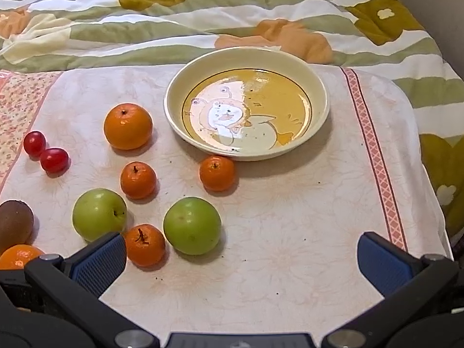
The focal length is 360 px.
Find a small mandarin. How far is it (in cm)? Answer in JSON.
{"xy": [145, 245], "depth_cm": 30.7}
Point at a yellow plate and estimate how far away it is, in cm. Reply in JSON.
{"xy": [185, 84], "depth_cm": 46.5}
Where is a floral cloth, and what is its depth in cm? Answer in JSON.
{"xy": [307, 229], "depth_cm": 34.4}
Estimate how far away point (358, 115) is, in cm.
44.4
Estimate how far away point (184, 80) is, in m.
0.461
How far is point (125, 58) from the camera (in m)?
0.845
